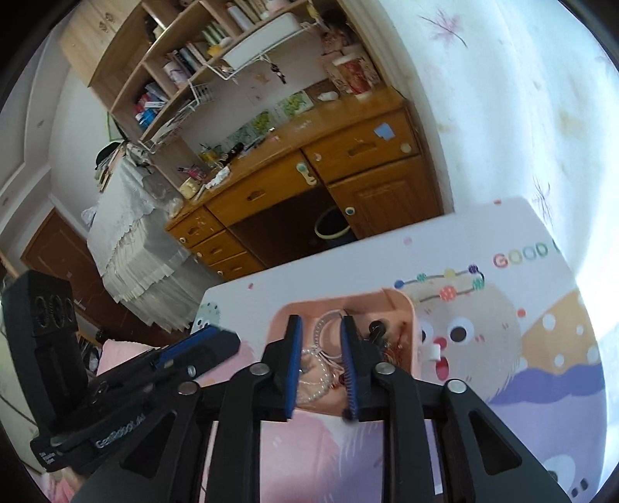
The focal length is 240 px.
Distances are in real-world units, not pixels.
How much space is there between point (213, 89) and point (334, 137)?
0.83 metres

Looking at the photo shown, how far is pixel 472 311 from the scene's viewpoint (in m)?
0.22

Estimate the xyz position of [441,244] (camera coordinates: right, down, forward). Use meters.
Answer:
(0.163, -0.029, 0.288)

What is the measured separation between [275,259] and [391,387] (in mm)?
1218

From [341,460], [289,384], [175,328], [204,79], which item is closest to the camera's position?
[289,384]

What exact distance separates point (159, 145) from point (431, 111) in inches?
47.06

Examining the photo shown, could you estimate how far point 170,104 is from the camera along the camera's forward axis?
73.8 centimetres

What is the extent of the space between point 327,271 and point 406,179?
52.6 centimetres

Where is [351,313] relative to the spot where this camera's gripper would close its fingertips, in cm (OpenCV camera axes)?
(3.8, 2.2, 15.9)

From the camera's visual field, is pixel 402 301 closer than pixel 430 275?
Yes

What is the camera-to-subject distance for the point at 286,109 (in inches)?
40.53

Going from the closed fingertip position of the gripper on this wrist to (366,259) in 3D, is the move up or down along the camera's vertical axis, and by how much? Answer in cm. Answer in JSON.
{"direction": "up", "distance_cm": 4.6}

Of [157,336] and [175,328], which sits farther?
[157,336]

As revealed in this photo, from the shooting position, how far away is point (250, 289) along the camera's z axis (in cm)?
44.3

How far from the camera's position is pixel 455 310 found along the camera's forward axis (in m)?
0.23

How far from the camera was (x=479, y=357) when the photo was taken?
18.6 cm

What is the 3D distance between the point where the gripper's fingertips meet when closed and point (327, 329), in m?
0.18

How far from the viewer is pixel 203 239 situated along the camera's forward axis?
106.7 cm

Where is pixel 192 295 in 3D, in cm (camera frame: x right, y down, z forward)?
(-75.6, 17.1, 125.7)

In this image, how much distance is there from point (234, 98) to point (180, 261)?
0.96 m

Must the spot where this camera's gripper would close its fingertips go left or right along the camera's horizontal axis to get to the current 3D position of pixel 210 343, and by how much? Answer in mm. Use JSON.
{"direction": "left", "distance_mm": 71}

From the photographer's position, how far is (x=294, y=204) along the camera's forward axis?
132.7 cm

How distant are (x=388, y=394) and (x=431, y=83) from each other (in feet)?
1.21

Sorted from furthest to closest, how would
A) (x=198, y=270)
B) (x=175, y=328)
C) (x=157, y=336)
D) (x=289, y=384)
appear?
(x=157, y=336)
(x=175, y=328)
(x=198, y=270)
(x=289, y=384)

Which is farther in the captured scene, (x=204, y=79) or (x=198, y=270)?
(x=198, y=270)

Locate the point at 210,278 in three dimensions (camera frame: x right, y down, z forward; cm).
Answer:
(-66.9, 7.6, 133.9)

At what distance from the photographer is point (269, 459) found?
0.723ft
